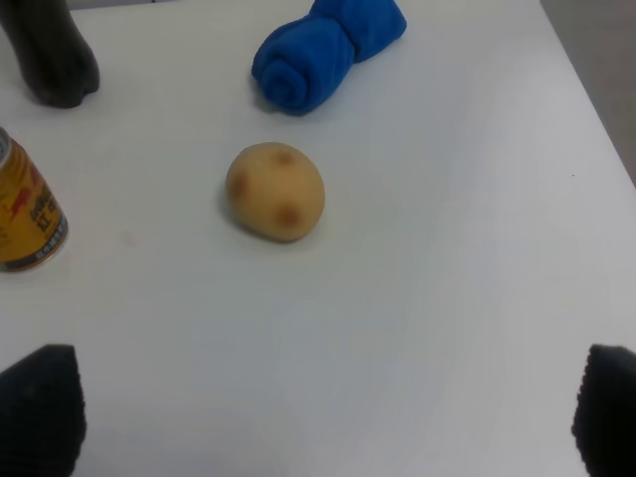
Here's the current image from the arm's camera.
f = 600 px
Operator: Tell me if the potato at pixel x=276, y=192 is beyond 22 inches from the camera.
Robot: no
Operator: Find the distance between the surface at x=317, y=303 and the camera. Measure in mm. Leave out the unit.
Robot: 411
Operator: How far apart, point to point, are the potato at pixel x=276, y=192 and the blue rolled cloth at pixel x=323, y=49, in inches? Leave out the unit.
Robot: 6.1
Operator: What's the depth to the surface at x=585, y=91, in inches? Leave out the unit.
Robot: 20.9
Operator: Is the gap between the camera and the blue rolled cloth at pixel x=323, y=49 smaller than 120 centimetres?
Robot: yes
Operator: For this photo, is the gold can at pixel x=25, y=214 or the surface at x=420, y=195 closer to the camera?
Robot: gold can at pixel x=25, y=214
